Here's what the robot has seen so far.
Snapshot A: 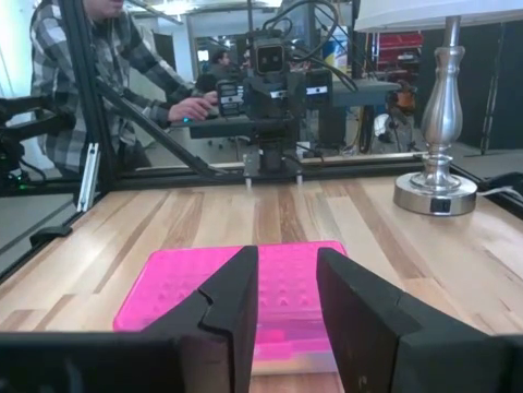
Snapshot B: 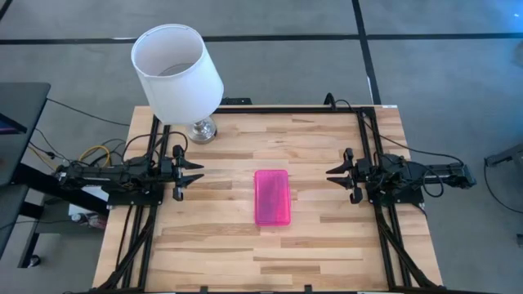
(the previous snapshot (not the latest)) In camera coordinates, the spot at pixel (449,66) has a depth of 20.7 inches.
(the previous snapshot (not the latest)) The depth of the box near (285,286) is 11.9 inches.
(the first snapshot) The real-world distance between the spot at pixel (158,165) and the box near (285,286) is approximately 26.2 inches.
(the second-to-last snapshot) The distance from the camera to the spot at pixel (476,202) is 23.5 inches.
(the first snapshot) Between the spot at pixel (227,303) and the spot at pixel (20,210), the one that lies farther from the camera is the spot at pixel (20,210).
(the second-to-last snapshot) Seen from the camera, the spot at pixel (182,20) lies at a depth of 175.0 inches.
